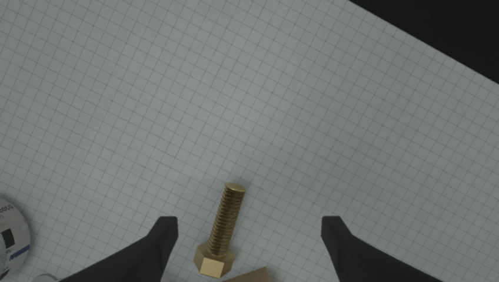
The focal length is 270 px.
Question: Please report the up or down distance, in the wrist camera image, between the gripper's pointing line and the bolt at (216, 249). Use centimetres.
Answer: 7.3 cm down

Question: How far is the bolt at (216, 249) beyond where the jaws currently end, along the gripper axis (centimetres)?
Answer: about 8.8 cm

Question: In the picture from the camera on the wrist, what's the up/down difference between the spot at (48, 29) and the gripper's direction line (centimetres)?
Answer: 11.8 cm up

Question: How far in the gripper's pointing direction does the spot at (171, 131) lie beyond the fingertips (centimetres)?
Answer: about 12.4 cm

